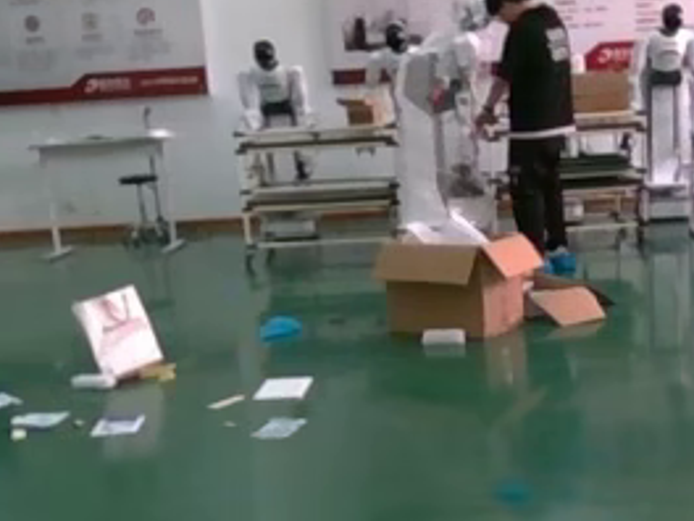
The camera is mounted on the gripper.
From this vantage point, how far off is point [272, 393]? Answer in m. 4.15 metres.
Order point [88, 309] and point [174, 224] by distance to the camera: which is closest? Point [88, 309].
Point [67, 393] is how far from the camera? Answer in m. 4.30 metres.
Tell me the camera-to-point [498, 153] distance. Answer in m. 6.21 metres.
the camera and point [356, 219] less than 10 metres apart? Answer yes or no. Yes.
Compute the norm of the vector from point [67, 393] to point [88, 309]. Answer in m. 0.49 metres.
